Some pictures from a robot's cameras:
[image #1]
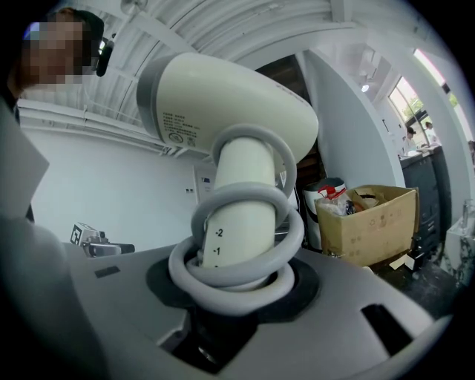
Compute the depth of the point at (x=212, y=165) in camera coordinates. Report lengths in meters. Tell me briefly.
Somewhere near 3.24 metres.
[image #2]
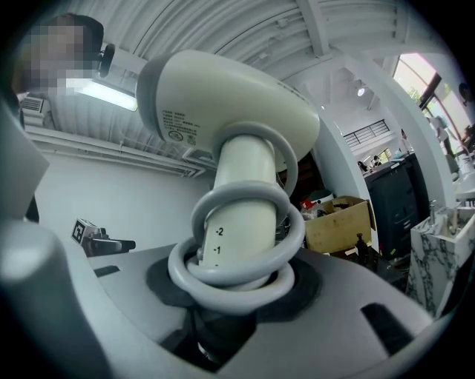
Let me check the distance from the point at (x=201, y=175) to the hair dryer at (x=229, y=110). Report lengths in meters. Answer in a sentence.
They're about 3.18 metres apart.
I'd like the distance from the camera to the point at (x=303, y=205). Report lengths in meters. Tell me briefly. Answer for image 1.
Roughly 1.45 metres from the viewpoint.
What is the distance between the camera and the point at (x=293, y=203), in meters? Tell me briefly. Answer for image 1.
Looks like 0.76 metres.
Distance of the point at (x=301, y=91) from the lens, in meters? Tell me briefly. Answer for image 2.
1.03 metres from the camera.
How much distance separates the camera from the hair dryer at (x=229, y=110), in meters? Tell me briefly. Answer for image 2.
Looks like 0.07 metres.
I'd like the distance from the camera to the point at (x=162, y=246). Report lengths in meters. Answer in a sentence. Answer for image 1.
That's 1.55 metres.
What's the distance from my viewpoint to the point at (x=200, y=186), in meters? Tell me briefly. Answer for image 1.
2.66 metres from the camera.
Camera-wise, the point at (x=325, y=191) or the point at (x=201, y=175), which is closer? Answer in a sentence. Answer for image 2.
That's the point at (x=325, y=191).
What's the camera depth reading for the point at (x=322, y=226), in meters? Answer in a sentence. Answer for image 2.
It's about 0.69 metres away.
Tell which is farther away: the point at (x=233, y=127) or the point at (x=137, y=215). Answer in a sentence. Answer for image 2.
The point at (x=137, y=215) lies farther out.
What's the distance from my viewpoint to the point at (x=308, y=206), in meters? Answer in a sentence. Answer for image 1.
The camera is 1.28 metres from the point at (x=308, y=206).
